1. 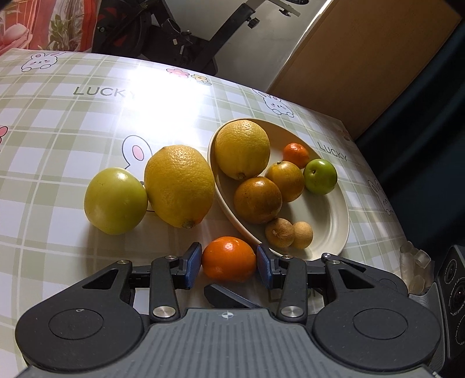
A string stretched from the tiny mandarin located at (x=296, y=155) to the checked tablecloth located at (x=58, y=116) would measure 29.4 cm.
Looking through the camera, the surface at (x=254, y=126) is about 20.2 cm away.
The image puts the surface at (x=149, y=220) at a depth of 17.0 cm.
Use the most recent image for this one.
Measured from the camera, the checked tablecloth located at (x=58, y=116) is 17.6 cm away.
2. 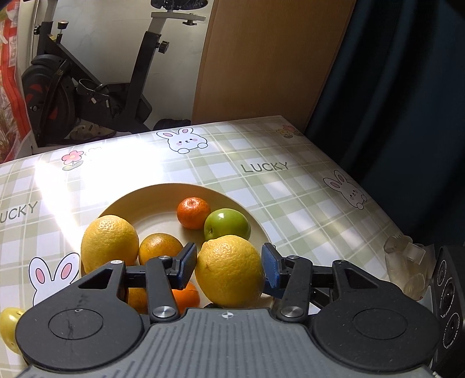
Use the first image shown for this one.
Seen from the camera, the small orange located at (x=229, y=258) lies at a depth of 13.6 cm.
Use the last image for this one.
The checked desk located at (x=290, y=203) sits 31.2 cm from the camera.
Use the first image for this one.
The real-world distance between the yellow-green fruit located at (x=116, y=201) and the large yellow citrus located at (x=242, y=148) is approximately 11.6 cm.
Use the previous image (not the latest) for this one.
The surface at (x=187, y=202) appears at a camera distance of 14.6 cm.
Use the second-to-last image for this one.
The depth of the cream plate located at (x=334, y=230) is 24.3 cm.
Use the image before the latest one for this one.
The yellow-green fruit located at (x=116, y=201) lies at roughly 12.4 cm from the camera.
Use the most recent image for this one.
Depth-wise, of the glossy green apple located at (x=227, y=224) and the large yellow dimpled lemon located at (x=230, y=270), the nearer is the large yellow dimpled lemon.
